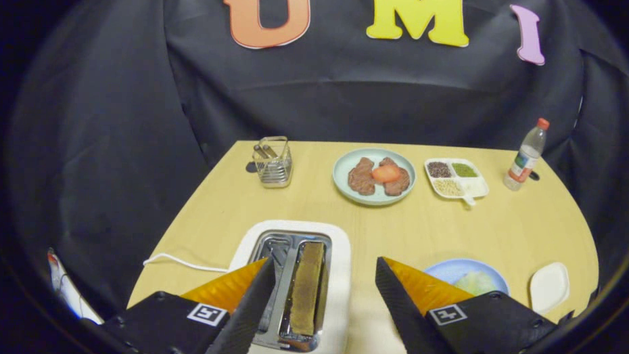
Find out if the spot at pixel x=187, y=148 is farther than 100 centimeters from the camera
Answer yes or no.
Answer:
no
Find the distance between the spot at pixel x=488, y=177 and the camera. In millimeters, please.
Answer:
475 millimeters
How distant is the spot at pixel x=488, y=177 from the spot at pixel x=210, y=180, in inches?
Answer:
31.3 inches
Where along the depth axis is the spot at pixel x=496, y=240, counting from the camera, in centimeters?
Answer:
31.4 centimeters
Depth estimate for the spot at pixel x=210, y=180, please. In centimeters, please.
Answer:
56.3 centimeters
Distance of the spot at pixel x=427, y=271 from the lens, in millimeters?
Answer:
287 millimeters
